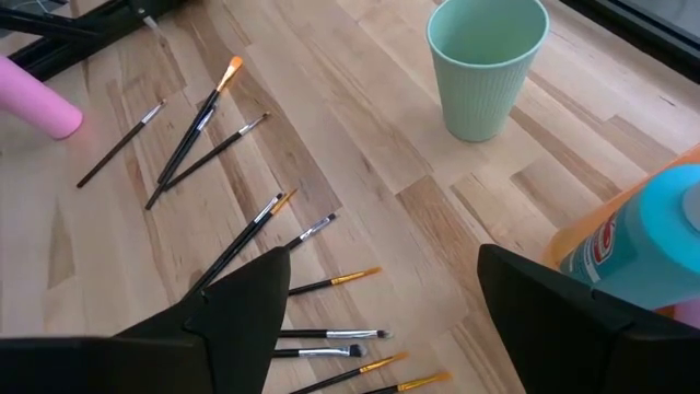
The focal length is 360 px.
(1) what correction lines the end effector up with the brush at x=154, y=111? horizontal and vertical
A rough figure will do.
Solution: 27 centimeters to the left / 0 centimeters up
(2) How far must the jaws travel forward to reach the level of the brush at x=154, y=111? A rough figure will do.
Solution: ~35 centimeters
